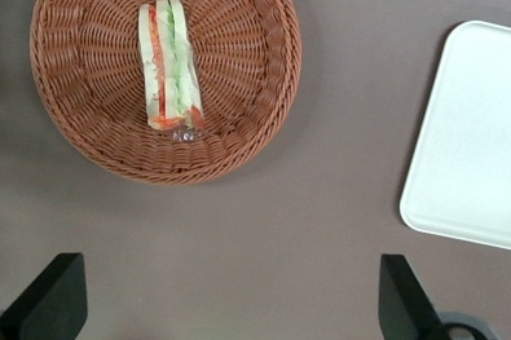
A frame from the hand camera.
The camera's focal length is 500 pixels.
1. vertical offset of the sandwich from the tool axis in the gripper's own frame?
3.2 cm up
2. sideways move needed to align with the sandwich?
9.2 cm to the left
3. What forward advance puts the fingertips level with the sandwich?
35.2 cm
